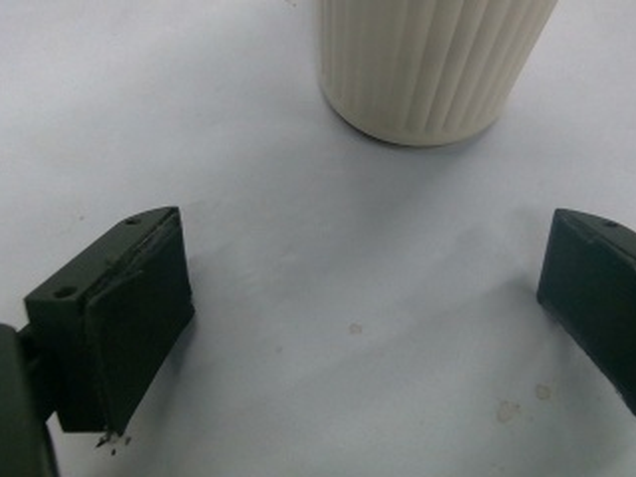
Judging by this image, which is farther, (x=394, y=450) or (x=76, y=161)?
(x=76, y=161)

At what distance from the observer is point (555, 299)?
8.7 cm

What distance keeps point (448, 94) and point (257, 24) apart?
0.07 metres

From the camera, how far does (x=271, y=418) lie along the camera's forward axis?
0.09m

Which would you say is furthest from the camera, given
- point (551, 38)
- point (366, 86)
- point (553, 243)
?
point (551, 38)

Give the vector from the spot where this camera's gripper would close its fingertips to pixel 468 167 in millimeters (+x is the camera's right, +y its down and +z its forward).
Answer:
(26, -22, 7)

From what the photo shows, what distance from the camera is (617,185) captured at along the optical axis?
11.4 cm

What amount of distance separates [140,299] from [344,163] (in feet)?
0.22

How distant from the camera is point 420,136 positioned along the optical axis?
0.12 m

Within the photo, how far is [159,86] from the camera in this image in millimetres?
132

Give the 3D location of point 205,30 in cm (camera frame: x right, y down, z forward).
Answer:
(-3.6, -6.8, 14.1)

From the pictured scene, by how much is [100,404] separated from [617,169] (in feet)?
0.44

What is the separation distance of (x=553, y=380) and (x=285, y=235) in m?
0.07

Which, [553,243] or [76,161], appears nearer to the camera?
[553,243]

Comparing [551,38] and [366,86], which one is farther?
[551,38]

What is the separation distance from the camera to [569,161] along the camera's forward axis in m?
0.12

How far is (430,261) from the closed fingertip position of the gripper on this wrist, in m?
0.01

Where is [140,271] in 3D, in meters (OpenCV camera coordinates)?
(-0.030, 0.005, 0.074)

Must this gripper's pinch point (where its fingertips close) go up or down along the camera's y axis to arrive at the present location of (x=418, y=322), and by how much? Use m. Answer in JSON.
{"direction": "down", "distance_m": 0.018}

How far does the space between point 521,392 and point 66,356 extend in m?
0.09

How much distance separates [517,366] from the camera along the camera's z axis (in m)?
0.10

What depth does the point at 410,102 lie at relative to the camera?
0.347ft

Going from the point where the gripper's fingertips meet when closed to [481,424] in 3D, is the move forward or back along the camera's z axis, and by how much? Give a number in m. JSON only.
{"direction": "back", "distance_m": 0.020}

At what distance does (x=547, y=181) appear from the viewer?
0.12 m

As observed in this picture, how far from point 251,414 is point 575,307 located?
6.9 cm

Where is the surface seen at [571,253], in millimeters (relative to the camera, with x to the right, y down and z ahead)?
(48, 3, 78)

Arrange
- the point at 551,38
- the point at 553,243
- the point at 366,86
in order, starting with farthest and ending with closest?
the point at 551,38, the point at 366,86, the point at 553,243
